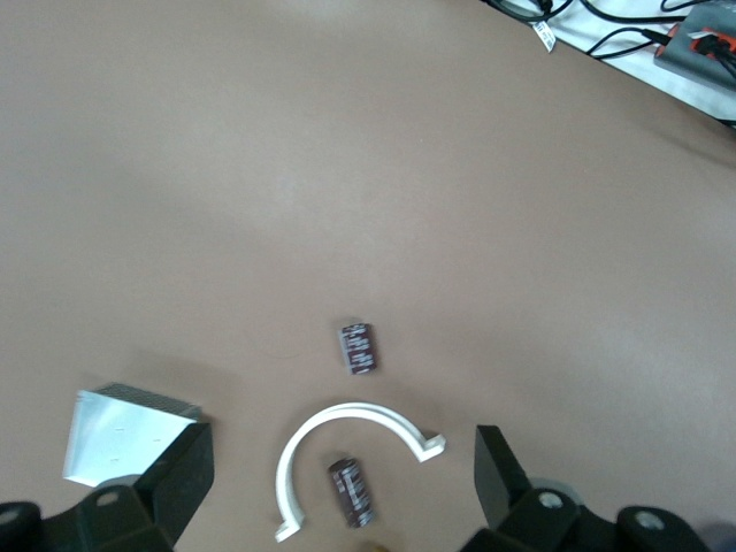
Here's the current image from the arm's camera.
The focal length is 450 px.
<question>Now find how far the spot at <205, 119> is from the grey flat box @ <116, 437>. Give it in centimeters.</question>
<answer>34.7</answer>
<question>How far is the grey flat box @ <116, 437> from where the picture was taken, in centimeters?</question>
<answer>45.9</answer>
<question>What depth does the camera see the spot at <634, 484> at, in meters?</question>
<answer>0.438</answer>
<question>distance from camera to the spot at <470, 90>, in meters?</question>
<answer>0.442</answer>
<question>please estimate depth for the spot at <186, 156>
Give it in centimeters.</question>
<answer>47.6</answer>
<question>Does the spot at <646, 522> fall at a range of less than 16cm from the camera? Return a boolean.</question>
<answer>True</answer>
